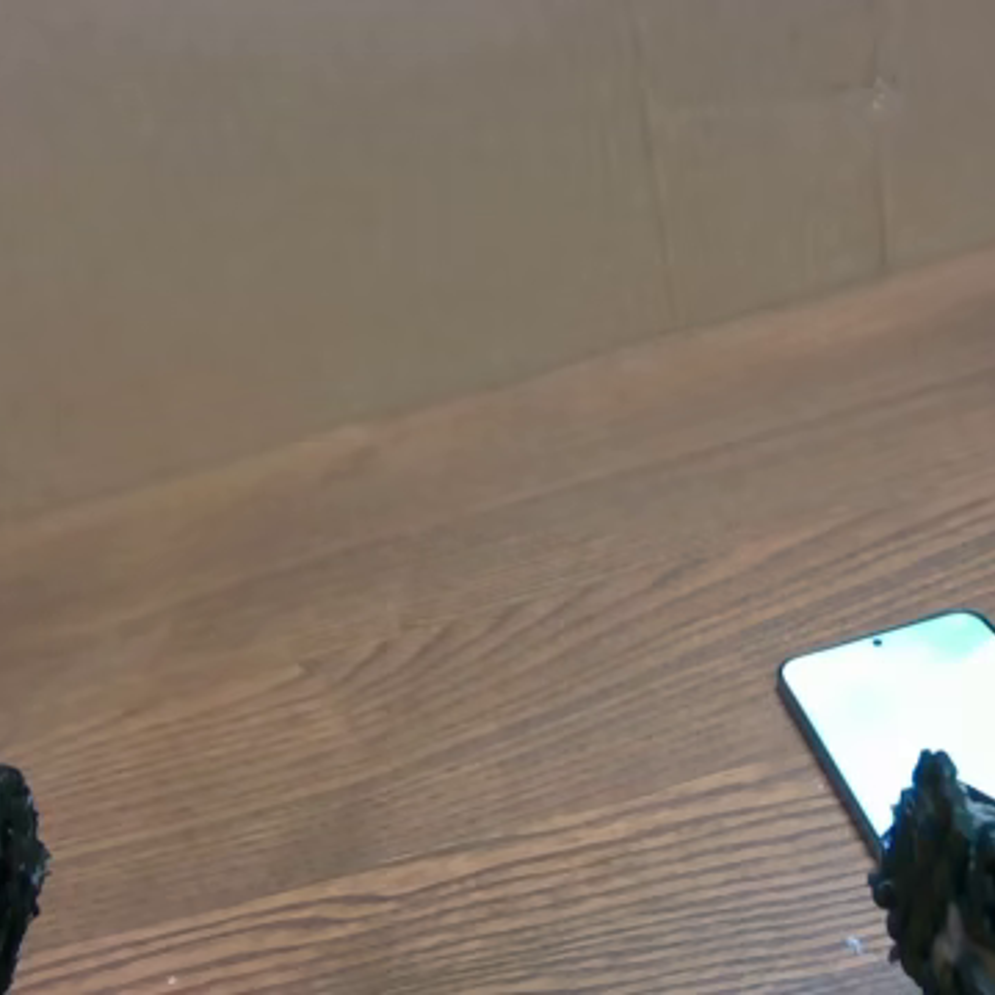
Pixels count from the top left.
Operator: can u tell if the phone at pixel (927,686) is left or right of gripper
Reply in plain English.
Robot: The phone at pixel (927,686) lies to the gripper's right.
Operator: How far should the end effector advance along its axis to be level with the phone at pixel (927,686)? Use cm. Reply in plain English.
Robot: The fingertips would come level with the phone at pixel (927,686) after a forward move of 16.8 centimetres.
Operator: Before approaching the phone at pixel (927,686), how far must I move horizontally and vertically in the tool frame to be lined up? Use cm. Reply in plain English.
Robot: The alignment correction needed for the phone at pixel (927,686) in the gripper's frame is 14.9 centimetres right and 11.4 centimetres down.
